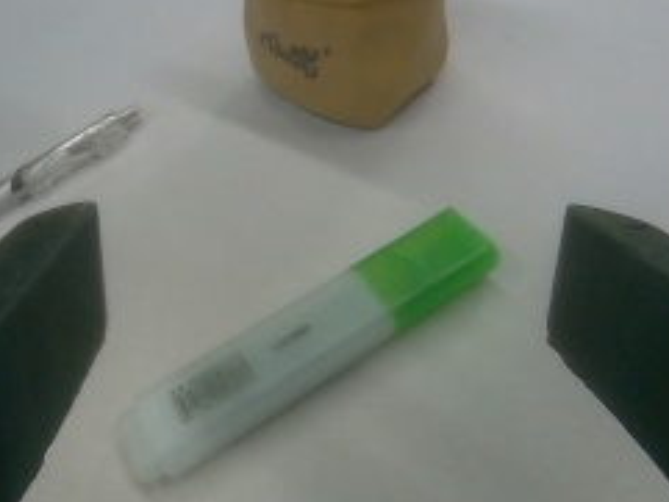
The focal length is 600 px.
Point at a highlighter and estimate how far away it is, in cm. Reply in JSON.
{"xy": [237, 386], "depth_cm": 16.3}
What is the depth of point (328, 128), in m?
0.251
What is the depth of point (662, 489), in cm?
14.6
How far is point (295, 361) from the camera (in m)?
0.165
